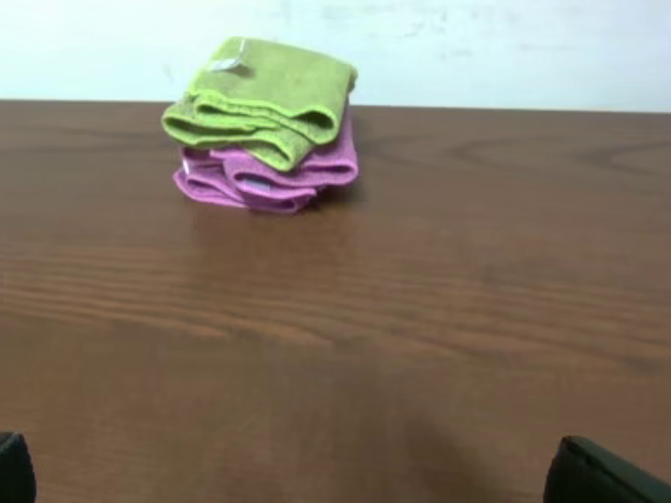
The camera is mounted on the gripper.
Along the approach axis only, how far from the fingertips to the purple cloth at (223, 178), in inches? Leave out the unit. 13.5
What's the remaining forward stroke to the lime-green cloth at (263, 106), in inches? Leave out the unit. 12.9
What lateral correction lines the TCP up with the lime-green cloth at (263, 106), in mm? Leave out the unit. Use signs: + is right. -15
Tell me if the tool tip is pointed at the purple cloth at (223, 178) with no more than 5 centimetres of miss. no
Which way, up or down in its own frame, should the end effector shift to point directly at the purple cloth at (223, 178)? down
